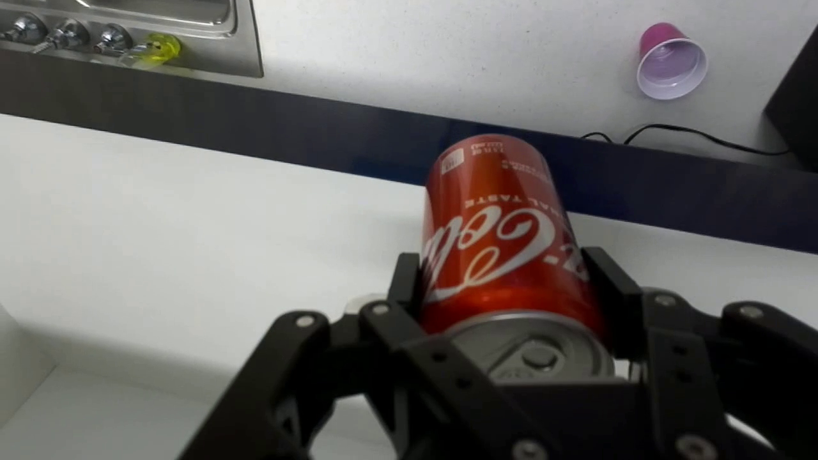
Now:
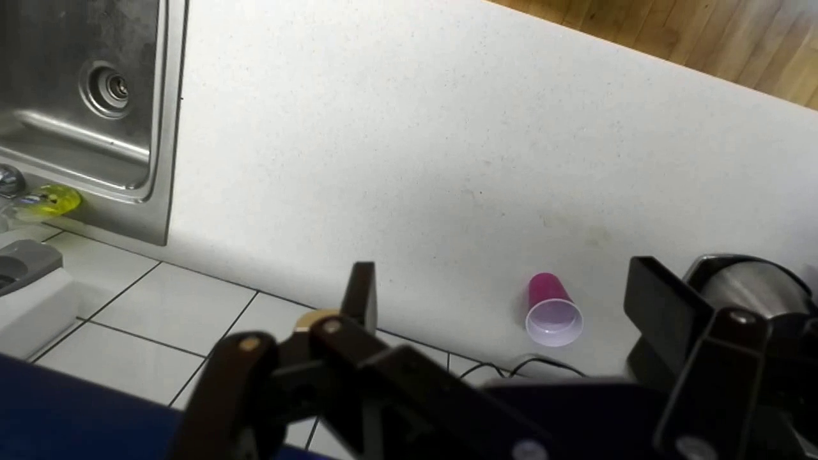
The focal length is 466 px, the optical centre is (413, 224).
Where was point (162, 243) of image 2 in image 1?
[259, 74]
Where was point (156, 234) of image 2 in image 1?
[252, 65]
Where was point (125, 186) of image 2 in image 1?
[213, 22]
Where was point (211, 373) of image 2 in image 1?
on the gripper
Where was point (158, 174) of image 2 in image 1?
[238, 1]
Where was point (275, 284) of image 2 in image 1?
[371, 95]
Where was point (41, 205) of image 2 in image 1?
[149, 54]
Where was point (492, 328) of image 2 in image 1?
[599, 103]
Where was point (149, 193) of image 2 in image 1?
[235, 24]
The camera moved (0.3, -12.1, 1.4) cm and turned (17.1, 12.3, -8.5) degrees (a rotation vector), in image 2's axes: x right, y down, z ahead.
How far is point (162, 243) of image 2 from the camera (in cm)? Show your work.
In image 1: (259, 74)
Lens distortion: small
Corrected for the turn = (259, 74) rotated by (-17.1, -12.3, 8.5) degrees = (166, 182)
Parallax in y = 182 - 243 = -61 px
Pixels from centre = 182 - 224 = -42 px
Depth = (focal length · move down - pixels from centre · move ahead) / parallax = (466 · (-12.1) - (-42) · 1.4) / (-61) = (-5638.6 - (-58.8)) / (-61) = -5579.8 / (-61) = 91.5 cm
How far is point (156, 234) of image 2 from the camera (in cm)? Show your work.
In image 1: (252, 65)
Lens distortion: small
Corrected for the turn = (252, 65) rotated by (-17.1, -12.3, 8.5) degrees = (161, 172)
Parallax in y = 172 - 234 = -62 px
Pixels from centre = 172 - 224 = -52 px
Depth = (focal length · move down - pixels from centre · move ahead) / parallax = (466 · (-12.1) - (-52) · 1.4) / (-62) = (-5638.6 - (-72.8)) / (-62) = -5565.8 / (-62) = 89.8 cm
